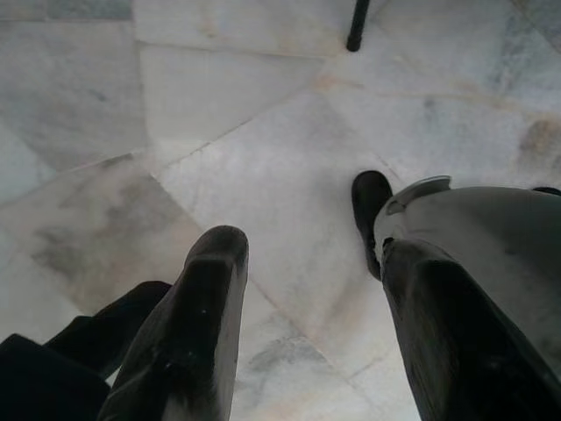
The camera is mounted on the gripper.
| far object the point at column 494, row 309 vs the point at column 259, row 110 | the point at column 259, row 110 |
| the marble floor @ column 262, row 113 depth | 64.9 cm |
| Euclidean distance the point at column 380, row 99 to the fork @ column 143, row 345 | not in frame |
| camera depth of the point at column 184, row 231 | 68.2 cm |
